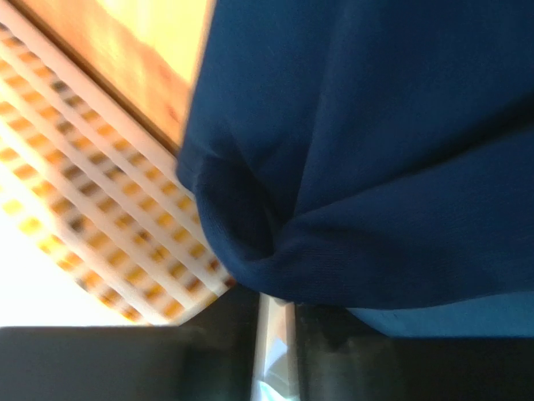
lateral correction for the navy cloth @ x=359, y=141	right
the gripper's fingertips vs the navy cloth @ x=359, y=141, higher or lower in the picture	lower
